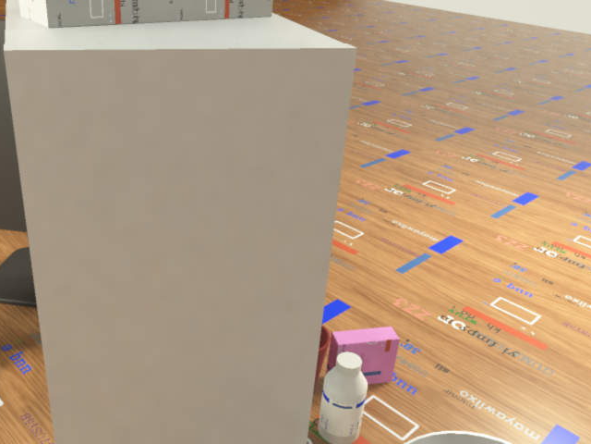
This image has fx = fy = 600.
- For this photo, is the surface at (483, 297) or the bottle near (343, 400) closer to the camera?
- the bottle near (343, 400)
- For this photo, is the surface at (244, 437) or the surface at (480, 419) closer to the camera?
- the surface at (244, 437)
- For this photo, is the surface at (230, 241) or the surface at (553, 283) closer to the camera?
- the surface at (230, 241)
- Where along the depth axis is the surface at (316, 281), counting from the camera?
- 52.8 centimeters
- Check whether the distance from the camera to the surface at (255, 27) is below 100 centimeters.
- yes
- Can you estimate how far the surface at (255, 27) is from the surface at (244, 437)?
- 37.9 centimeters
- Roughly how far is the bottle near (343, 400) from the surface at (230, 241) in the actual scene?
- 33.3 centimeters
